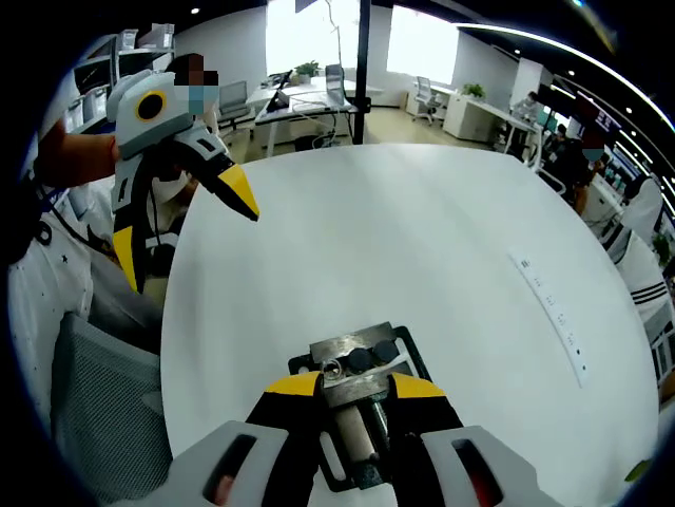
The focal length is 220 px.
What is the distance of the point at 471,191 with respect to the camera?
452 mm

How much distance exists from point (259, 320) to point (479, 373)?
27.4cm

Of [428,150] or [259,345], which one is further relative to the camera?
[428,150]

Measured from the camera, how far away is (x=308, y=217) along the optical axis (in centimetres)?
36.4

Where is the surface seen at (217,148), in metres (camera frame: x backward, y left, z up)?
(-0.146, 0.111, 0.101)

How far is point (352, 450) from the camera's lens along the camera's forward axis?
0.15 meters

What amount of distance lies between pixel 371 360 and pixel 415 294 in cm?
13.2

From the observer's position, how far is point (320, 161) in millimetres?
495

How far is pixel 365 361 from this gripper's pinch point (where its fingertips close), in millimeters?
44

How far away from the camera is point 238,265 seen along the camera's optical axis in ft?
0.97

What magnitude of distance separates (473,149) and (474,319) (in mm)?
711

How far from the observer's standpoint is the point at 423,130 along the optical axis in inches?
112.13

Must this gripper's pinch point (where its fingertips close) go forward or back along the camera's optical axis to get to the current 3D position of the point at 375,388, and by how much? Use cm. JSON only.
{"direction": "forward", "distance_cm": 4.4}

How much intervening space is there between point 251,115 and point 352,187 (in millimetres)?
4037

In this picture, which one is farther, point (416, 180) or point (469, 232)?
point (416, 180)

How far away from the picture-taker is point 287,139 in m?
2.24

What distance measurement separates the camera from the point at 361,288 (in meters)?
0.28

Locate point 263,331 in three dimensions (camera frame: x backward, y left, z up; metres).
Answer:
(-0.242, 0.100, -0.075)

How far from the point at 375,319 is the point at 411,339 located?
0.160 ft

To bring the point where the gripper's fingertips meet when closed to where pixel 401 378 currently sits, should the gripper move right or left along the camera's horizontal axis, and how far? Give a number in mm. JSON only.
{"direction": "right", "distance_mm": 21}

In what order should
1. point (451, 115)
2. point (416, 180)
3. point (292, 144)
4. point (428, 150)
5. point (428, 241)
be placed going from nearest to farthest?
point (428, 241)
point (416, 180)
point (428, 150)
point (292, 144)
point (451, 115)

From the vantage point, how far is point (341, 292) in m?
0.28

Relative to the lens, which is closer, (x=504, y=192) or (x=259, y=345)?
(x=259, y=345)

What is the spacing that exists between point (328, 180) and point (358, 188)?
0.07 m

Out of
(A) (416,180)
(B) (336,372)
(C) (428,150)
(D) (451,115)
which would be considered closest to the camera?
(B) (336,372)

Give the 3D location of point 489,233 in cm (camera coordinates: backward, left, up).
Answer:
(-36.4, -27.2, 6.4)

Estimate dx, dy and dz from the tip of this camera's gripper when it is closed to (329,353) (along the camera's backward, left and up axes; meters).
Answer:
(-0.062, 0.021, -0.014)
